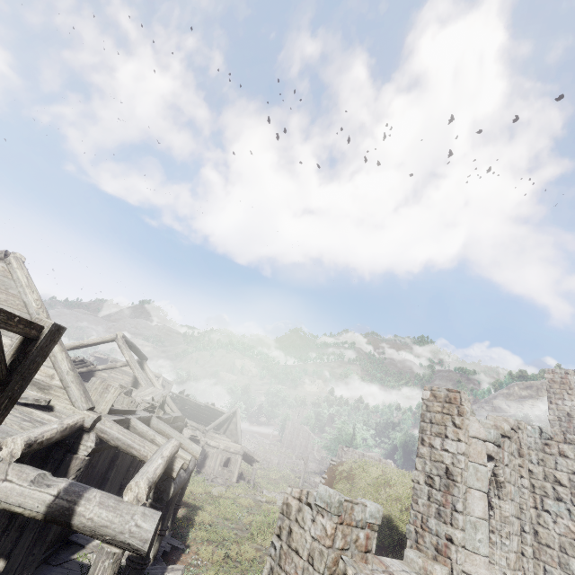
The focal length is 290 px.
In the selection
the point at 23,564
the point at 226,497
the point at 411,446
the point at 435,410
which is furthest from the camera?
the point at 411,446

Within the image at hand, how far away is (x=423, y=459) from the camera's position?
8414 mm

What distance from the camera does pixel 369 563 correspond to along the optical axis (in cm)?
503

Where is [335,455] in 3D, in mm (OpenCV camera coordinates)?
(7623, 26573, 45594)

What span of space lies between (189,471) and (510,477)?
11.2 meters

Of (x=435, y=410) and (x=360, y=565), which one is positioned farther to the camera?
(x=435, y=410)

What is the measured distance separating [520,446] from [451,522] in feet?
20.1

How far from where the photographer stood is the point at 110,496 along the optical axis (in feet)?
16.7

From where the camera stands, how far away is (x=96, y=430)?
722 centimetres

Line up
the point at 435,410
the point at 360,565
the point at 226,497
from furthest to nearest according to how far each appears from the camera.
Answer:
the point at 226,497
the point at 435,410
the point at 360,565

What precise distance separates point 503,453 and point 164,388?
4315cm

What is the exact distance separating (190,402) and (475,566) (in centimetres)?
3061

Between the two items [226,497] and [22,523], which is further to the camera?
[226,497]

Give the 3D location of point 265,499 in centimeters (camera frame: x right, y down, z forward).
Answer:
(-128, 1228, 1669)

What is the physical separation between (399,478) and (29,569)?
14.3 m

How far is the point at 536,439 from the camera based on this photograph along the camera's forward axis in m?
11.0

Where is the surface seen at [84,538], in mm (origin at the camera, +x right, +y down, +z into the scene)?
(-5475, 6786, 7770)

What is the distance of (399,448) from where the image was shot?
53.1m

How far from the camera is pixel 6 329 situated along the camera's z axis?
3.17 m

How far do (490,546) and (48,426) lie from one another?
13154mm

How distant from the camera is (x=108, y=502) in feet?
16.3

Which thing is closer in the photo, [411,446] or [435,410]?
[435,410]

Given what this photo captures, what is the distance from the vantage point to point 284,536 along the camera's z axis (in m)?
5.20
